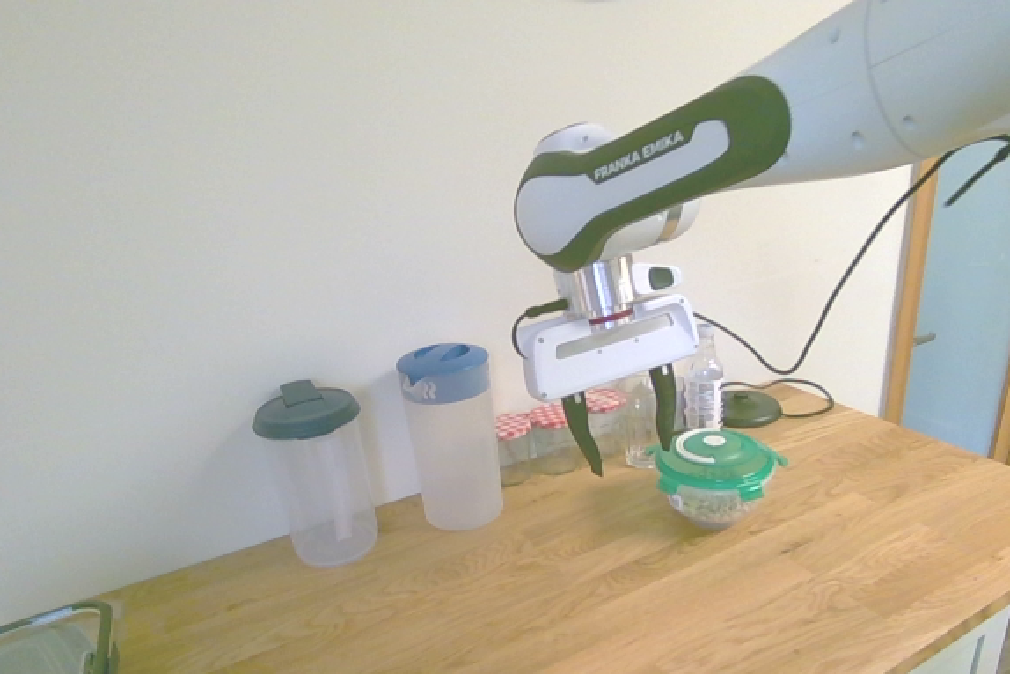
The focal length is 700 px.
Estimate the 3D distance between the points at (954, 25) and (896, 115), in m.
0.05
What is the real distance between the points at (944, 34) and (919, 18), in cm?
1.8
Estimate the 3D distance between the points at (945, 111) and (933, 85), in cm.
1.8
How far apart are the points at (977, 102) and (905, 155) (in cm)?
5.3
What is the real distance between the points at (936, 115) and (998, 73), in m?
0.04
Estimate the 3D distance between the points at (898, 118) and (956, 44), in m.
0.05
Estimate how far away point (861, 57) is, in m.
0.42
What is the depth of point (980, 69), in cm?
38.1
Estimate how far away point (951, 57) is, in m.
0.38
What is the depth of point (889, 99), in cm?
41.5
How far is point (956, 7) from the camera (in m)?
0.38
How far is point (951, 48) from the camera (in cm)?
38.3
